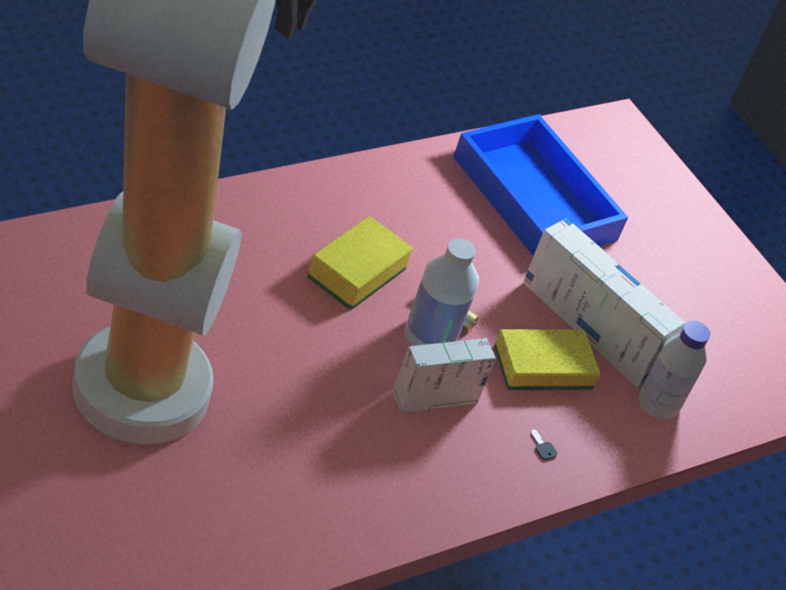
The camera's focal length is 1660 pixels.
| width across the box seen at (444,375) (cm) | 10 |
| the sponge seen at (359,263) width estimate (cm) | 7 |
